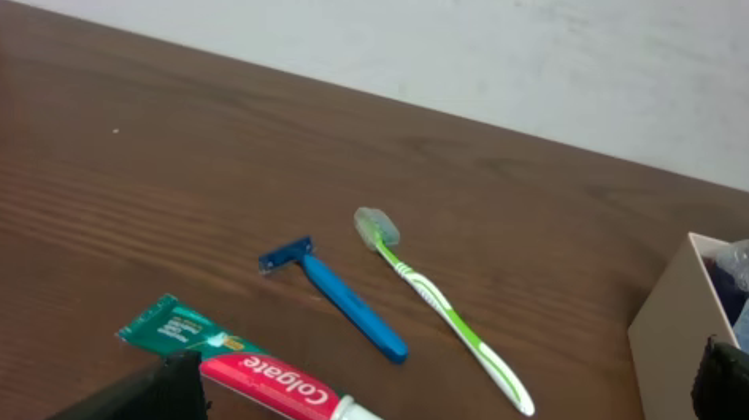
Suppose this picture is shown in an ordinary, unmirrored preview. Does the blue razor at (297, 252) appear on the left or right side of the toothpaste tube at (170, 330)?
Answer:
right
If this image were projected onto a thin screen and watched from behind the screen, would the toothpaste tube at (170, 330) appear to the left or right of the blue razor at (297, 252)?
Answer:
right
